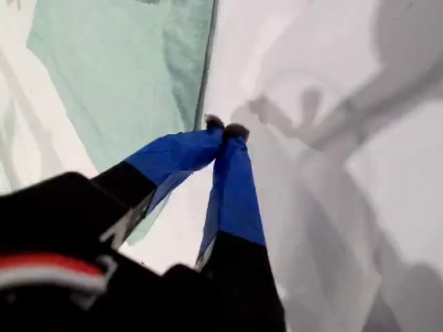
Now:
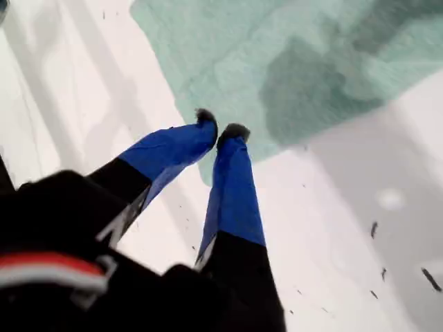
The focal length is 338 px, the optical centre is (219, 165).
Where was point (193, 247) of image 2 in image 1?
hidden
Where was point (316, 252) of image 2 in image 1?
[174, 232]
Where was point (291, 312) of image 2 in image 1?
hidden
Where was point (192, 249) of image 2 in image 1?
hidden
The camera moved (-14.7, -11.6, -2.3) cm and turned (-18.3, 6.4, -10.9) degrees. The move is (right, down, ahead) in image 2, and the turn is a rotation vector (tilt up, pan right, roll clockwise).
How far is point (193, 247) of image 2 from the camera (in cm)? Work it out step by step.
In image 1: hidden, so can't triangulate
Depth: about 37.9 cm
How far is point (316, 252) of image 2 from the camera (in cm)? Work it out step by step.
In image 1: (174, 232)
Lens distortion: small
Without the rotation = (174, 232) rotated by (18.3, -6.4, 10.9) degrees = (133, 110)
Parallax in x = 133 - 316 = -183 px
Pixels from centre = 133 - 219 = -86 px
Depth = (focal length * move right - pixels from centre * move ahead) / parallax = (338 * (-14.7) - (-86) * (-2.3)) / (-183) = (-4968.6 - 197.8) / (-183) = -5166.4 / (-183) = 28.2 cm
